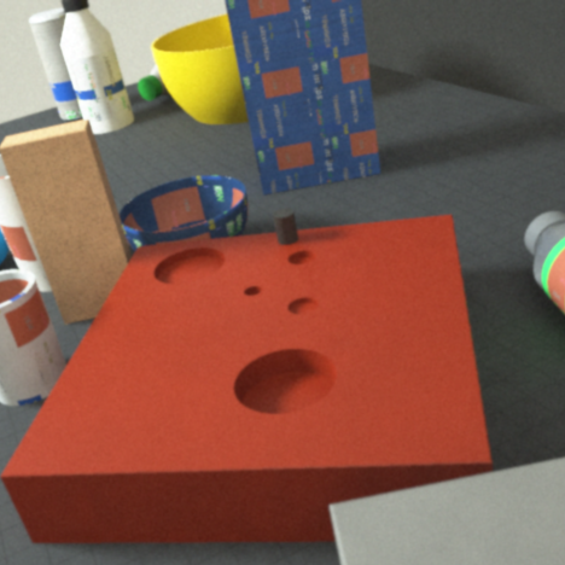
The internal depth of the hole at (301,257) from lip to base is 0.5 cm.
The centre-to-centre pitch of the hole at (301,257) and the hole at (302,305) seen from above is 5.5 cm.
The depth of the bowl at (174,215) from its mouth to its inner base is 4.4 cm.
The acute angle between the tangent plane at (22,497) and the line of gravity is 0°.
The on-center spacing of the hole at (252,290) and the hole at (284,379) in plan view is 8.8 cm.
